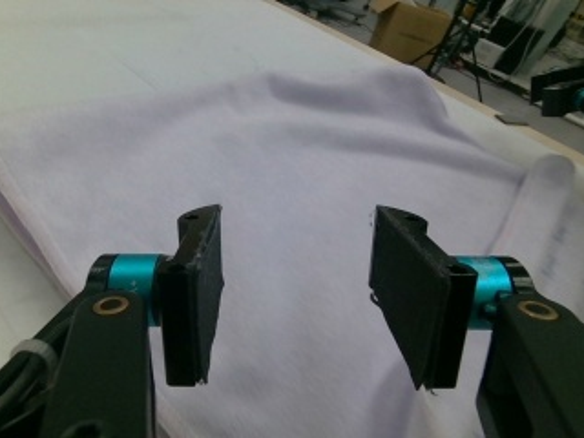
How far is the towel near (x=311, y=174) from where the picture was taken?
Estimated at 27 cm.

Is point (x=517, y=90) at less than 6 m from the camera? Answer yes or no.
yes

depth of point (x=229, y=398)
I'd say 14 cm.

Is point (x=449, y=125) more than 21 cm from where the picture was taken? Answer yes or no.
yes

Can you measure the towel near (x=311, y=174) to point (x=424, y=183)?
Approximately 9 cm.

